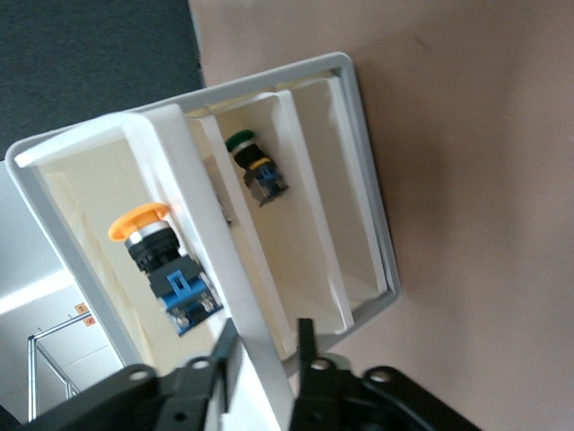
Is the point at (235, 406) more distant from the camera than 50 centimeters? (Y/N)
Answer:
N
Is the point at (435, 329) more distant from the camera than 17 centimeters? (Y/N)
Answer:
Y
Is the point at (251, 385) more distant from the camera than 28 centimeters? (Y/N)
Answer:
N
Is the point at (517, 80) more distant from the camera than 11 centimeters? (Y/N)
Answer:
Y
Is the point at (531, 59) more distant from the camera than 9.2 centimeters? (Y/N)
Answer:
Y
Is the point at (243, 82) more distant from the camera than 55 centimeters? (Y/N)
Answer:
N
